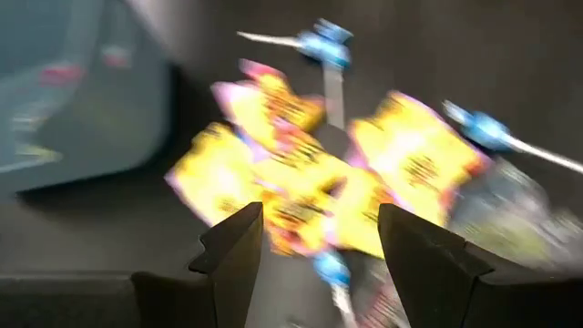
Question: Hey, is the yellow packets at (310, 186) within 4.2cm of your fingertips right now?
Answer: Nope

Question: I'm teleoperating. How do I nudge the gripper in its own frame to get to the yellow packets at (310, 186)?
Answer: 0.1cm right, 2.9cm down and 9.7cm forward

